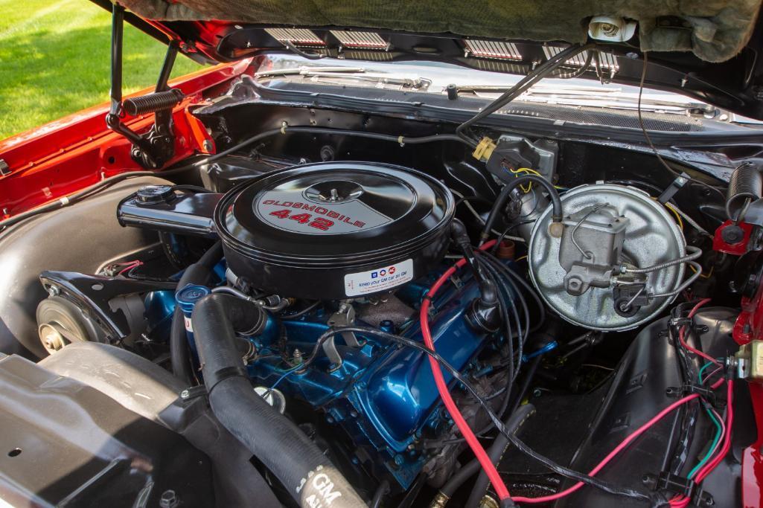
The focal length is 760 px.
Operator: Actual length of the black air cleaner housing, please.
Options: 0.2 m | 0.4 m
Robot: 0.4 m
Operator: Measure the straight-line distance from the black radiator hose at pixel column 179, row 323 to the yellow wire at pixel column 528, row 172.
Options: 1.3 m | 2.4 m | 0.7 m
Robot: 0.7 m
